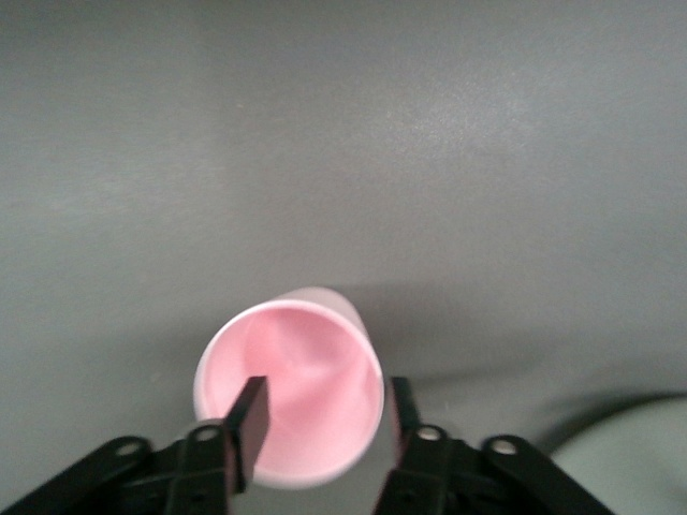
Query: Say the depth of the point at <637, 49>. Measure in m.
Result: 0.226
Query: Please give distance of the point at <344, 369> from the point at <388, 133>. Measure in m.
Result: 0.133
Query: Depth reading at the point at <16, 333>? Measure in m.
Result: 0.257
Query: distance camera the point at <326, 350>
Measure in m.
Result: 0.227
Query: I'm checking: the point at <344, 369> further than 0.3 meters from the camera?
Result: No
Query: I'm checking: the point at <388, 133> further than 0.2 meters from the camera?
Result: Yes
